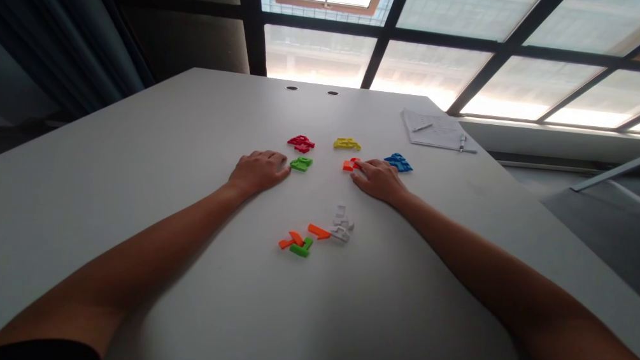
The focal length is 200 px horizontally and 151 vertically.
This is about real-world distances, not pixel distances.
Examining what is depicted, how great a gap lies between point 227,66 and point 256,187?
1529mm

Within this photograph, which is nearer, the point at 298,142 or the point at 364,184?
the point at 364,184

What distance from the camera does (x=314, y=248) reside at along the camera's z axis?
0.350 metres

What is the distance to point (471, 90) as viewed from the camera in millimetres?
1538

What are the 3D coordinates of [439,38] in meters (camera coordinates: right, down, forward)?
(0.764, -1.206, 1.206)

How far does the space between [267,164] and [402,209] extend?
0.299m

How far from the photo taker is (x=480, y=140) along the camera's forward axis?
188.1 centimetres

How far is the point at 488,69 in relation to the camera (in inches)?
56.41

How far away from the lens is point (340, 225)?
0.373 metres

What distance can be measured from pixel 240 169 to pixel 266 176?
0.193ft

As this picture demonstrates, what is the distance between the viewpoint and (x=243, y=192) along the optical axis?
1.198 ft

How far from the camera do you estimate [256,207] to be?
0.374 metres

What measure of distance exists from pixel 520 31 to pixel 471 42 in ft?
0.870

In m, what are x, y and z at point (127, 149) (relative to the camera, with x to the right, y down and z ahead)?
(-0.927, -0.196, 0.910)

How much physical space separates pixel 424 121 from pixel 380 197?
0.573m

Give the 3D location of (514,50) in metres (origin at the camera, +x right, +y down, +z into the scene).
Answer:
(1.288, -1.139, 1.272)

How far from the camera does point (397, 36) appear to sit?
3.825ft

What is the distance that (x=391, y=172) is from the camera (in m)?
0.436

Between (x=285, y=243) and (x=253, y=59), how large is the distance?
165.5cm
